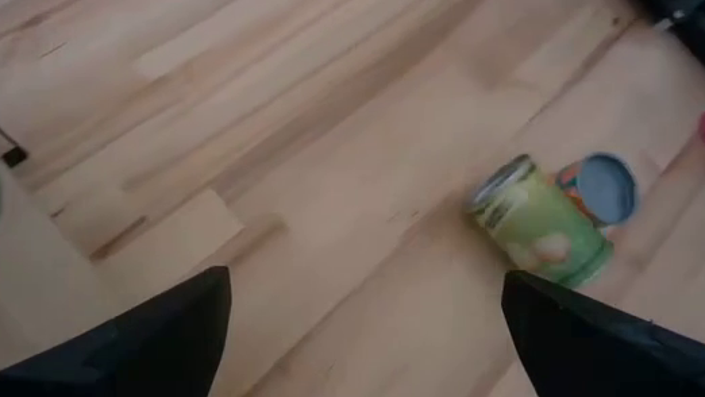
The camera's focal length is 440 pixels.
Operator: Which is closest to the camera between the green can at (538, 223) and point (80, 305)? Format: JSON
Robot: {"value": "point (80, 305)"}
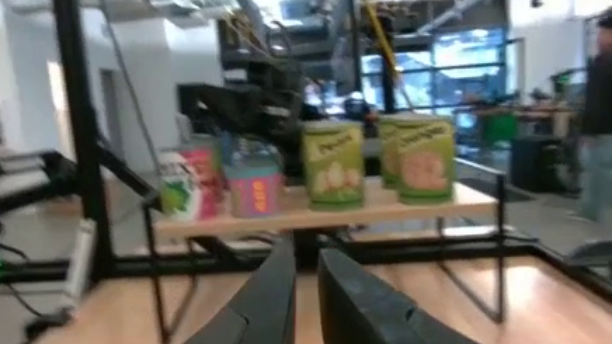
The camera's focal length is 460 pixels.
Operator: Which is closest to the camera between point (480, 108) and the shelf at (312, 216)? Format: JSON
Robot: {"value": "shelf at (312, 216)"}
